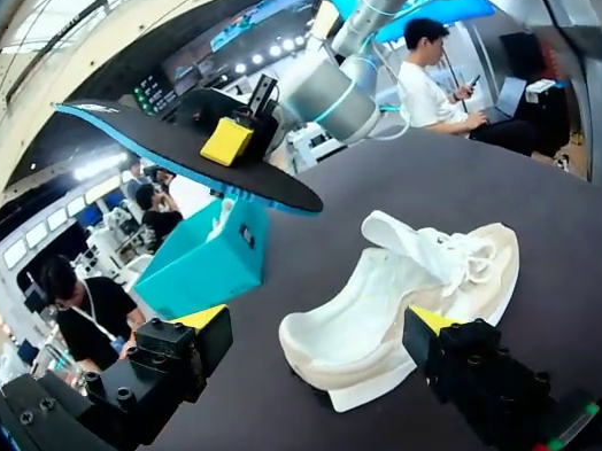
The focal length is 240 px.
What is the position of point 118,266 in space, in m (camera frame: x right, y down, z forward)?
(-4.299, 0.997, 4.487)

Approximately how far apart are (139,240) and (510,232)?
5.960 m

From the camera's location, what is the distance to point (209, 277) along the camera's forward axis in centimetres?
46.6

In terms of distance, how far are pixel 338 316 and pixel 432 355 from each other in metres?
0.165

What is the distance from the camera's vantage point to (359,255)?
1.357 ft

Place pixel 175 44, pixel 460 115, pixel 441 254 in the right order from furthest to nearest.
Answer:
pixel 175 44, pixel 460 115, pixel 441 254

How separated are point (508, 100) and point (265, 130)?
4.836ft

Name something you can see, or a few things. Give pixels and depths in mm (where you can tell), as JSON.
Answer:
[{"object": "insole", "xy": [184, 148], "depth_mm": 131}, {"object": "shoe", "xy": [403, 302]}]

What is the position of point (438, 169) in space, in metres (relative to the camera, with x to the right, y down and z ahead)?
(0.323, -0.132, 0.498)

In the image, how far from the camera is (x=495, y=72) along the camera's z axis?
3.310ft

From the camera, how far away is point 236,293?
492 millimetres

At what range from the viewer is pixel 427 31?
78.3 centimetres

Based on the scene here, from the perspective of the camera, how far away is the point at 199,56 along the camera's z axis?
15.374ft

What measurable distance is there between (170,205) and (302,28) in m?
5.566

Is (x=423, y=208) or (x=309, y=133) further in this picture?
(x=309, y=133)

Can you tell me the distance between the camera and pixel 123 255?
4.648 m

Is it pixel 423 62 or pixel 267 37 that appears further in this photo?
pixel 267 37

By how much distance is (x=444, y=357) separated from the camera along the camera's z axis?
0.063 m
